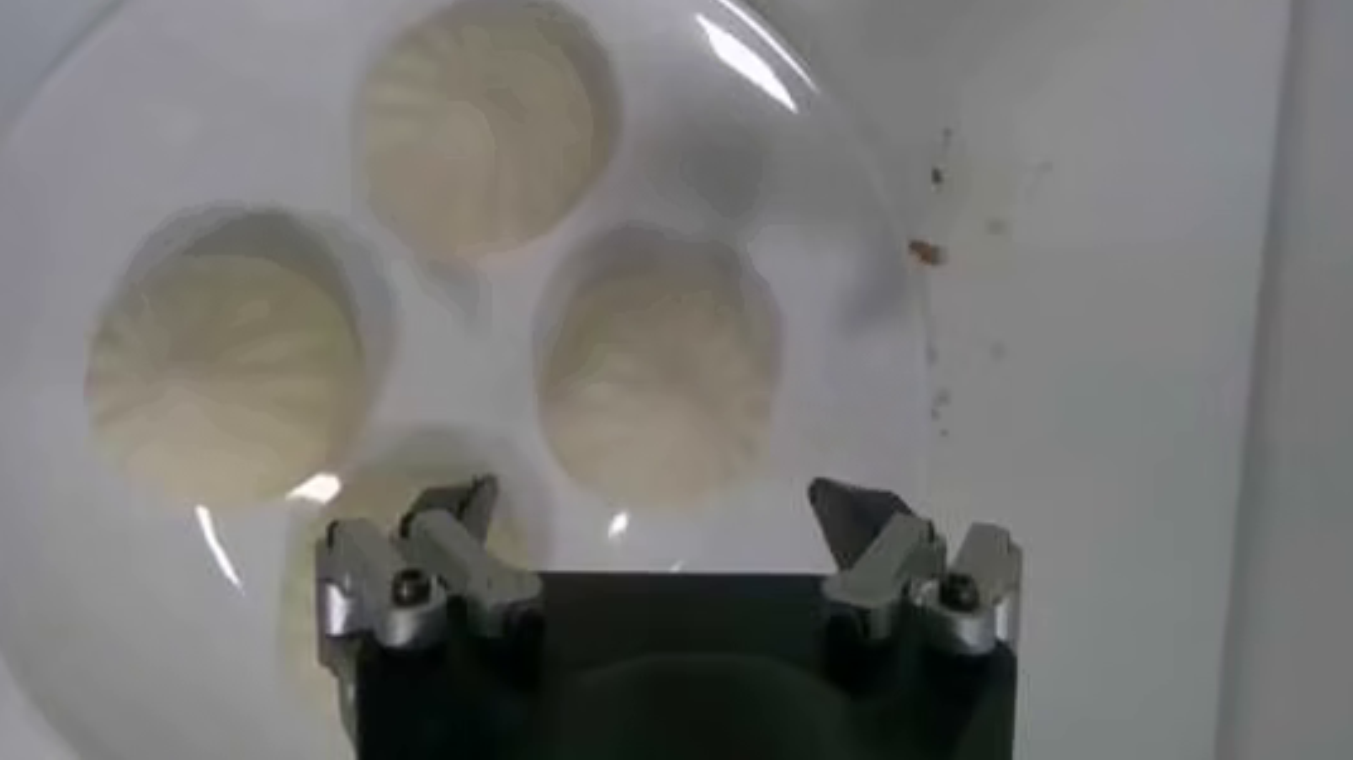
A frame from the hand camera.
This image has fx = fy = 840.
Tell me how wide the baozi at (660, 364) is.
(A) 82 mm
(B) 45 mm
(A)
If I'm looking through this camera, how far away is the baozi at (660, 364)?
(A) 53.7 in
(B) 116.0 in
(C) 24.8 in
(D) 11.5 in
(D)
